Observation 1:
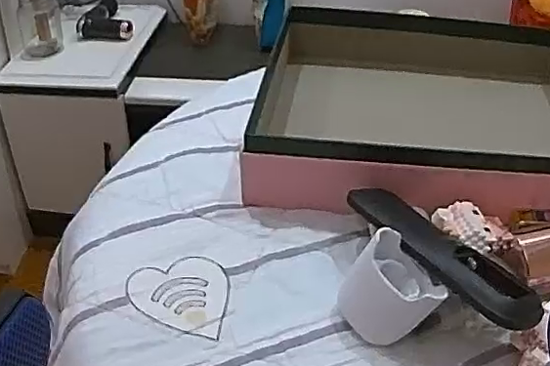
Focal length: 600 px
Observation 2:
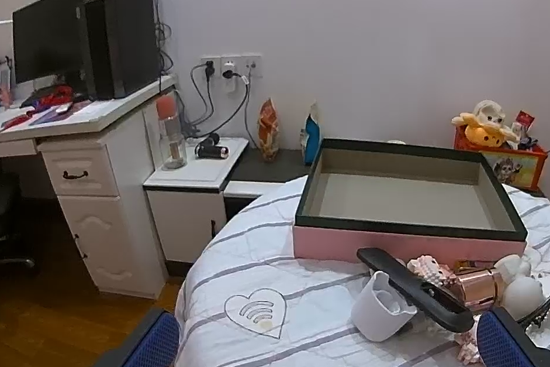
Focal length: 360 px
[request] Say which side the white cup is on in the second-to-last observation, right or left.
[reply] Right
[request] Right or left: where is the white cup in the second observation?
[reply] Right
